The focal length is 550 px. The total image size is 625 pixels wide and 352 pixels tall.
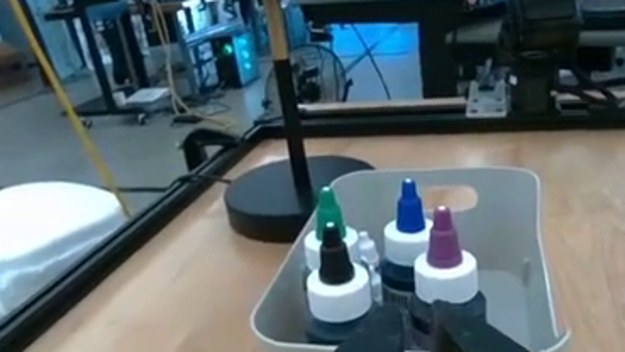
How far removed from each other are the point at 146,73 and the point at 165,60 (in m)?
0.194

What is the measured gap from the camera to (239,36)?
4.972 m

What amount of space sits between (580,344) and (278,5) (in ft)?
1.132

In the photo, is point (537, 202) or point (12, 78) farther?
point (12, 78)

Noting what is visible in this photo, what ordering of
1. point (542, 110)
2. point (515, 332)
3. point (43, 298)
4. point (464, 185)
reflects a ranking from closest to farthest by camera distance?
1. point (515, 332)
2. point (464, 185)
3. point (43, 298)
4. point (542, 110)

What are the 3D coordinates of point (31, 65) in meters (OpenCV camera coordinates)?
(-2.828, -1.108, 5.907)

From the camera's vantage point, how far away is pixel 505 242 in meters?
0.368

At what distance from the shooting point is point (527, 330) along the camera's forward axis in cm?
32.3

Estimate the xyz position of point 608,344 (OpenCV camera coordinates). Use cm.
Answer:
(17.7, 10.0, 30.5)

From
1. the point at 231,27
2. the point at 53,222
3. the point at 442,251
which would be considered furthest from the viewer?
the point at 231,27

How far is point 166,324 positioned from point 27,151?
13.405 ft

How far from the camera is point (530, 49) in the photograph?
653mm

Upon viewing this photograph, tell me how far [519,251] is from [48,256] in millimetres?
1027

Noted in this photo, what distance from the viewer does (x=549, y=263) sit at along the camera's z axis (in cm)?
39.7

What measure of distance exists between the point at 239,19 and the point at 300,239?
194.78 inches

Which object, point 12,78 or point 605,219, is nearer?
point 605,219

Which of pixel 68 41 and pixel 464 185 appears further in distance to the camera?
pixel 68 41

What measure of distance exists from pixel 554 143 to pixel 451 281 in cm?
46.2

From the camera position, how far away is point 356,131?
74.4cm

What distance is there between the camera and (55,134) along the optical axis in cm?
437.1

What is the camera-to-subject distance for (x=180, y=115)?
4.177 m

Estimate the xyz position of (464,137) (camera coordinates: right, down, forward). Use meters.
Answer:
(0.193, -0.047, 0.682)

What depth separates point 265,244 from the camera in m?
0.492
